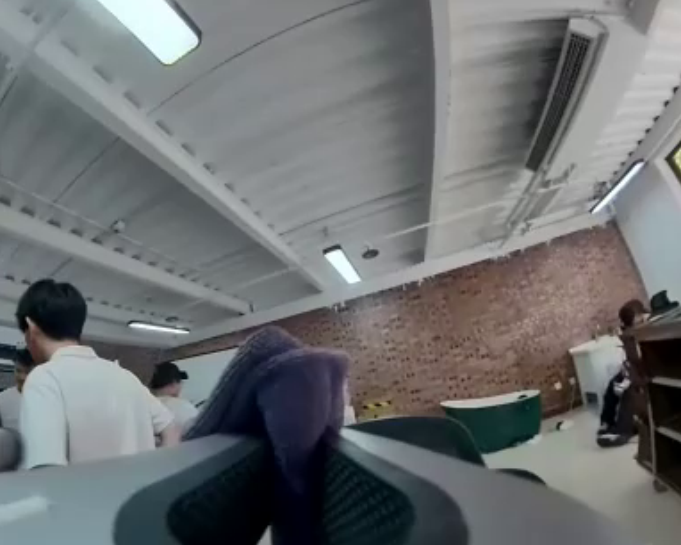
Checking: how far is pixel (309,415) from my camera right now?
Approximately 3.4 in

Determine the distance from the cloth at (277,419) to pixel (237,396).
Approximately 0.7 in

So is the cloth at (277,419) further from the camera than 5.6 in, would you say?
Nope

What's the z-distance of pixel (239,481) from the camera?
Approximately 2.7 in

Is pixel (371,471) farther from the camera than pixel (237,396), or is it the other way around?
Pixel (237,396)

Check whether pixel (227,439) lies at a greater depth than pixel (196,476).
Yep

